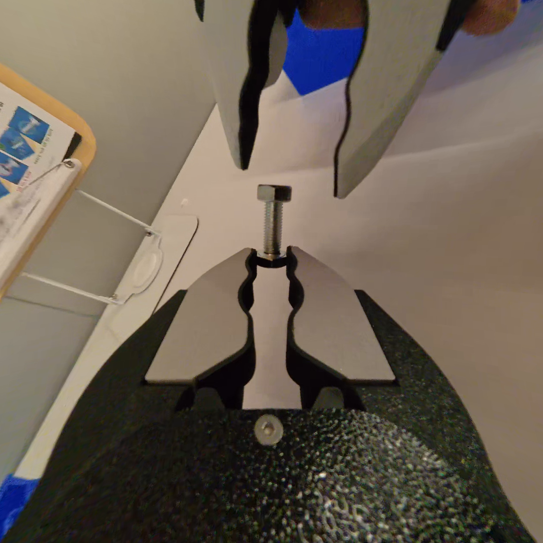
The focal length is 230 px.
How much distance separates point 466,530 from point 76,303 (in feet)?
1.83

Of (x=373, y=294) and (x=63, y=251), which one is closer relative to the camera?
(x=373, y=294)

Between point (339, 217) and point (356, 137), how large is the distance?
5.19 inches

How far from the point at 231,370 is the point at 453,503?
0.05 m

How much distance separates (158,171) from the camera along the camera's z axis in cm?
50.8

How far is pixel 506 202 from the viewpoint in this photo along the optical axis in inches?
5.70

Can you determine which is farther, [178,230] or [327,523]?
[178,230]

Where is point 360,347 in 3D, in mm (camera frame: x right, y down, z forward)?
(28, 24, 73)

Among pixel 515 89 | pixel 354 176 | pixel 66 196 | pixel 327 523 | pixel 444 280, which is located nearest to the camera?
pixel 327 523

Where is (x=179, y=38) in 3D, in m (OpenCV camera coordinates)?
(-0.198, -0.505, 0.508)

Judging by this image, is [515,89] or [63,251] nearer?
[515,89]

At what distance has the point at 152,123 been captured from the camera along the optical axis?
1.605ft

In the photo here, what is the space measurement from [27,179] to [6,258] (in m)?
0.11

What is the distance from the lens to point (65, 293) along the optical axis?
42.1 cm

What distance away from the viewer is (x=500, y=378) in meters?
0.12

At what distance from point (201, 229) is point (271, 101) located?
25.5 cm

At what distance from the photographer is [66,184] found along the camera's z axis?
334 millimetres

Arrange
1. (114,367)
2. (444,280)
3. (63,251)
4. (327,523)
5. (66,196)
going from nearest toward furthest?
(327,523) < (114,367) < (444,280) < (66,196) < (63,251)

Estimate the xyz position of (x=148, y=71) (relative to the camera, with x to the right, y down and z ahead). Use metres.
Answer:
(-0.247, -0.403, 0.472)

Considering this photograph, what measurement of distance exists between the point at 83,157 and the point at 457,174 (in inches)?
18.25

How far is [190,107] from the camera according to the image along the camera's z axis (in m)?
0.54

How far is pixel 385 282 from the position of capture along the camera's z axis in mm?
168

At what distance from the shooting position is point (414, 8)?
6.6cm
